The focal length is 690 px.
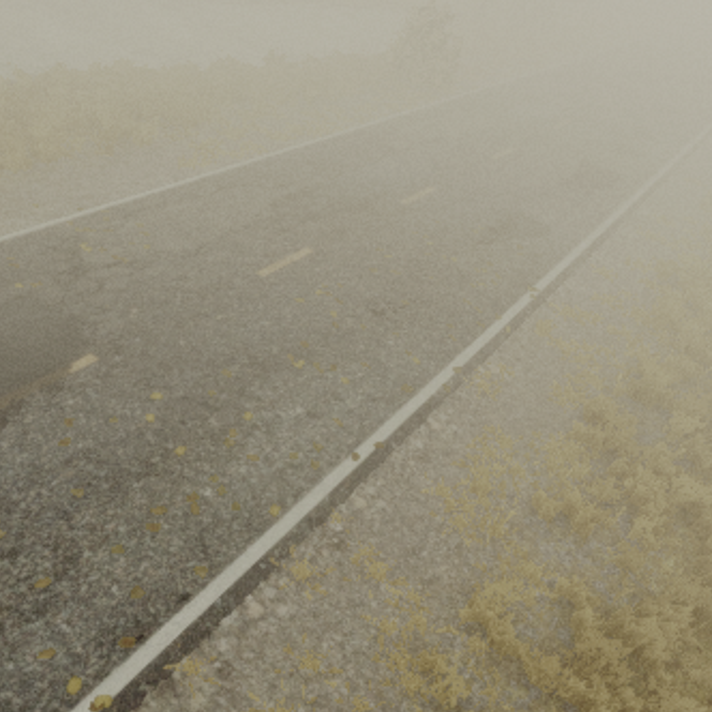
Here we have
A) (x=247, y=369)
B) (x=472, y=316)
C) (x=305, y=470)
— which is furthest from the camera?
(x=472, y=316)

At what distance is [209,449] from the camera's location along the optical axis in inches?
327

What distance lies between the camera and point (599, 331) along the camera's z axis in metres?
13.3

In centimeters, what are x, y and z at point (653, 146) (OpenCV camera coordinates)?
(980, -693, 2404)

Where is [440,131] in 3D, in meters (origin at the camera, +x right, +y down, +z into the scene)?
(2.39, -6.53, 20.66)

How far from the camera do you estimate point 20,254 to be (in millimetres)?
10945

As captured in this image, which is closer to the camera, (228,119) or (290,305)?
(290,305)

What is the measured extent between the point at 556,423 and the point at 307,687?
592cm

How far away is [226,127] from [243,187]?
14.0ft

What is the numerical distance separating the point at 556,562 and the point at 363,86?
64.0 ft

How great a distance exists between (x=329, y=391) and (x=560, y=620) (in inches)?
164

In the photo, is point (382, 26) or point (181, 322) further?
point (382, 26)

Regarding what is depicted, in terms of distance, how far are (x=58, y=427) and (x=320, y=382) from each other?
142 inches

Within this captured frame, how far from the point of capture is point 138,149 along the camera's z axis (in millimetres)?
15868

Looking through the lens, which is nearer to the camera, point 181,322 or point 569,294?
point 181,322

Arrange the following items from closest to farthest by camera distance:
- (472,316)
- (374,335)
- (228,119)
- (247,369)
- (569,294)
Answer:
1. (247,369)
2. (374,335)
3. (472,316)
4. (569,294)
5. (228,119)

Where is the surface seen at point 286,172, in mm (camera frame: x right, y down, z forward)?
(-1664, -4198, 15915)

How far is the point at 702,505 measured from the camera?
31.9 ft

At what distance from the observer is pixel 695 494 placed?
30.5ft

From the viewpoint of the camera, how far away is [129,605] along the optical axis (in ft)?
21.2

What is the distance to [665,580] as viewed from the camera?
8.75 meters

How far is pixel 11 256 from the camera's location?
10841mm
